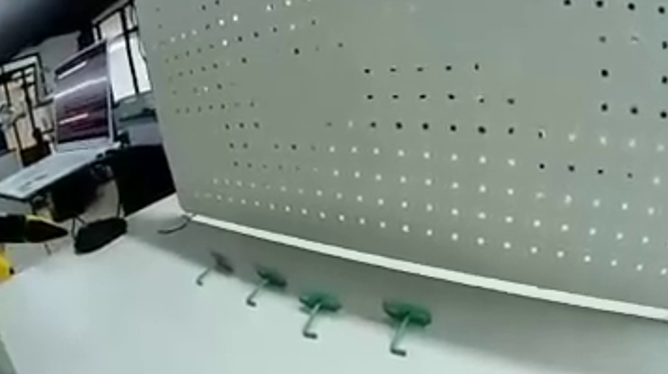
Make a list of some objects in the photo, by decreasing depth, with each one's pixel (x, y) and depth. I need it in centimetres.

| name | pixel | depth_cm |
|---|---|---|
| green hook | [268, 277] | 42.3 |
| green hook | [315, 302] | 36.6 |
| green hook | [403, 315] | 32.5 |

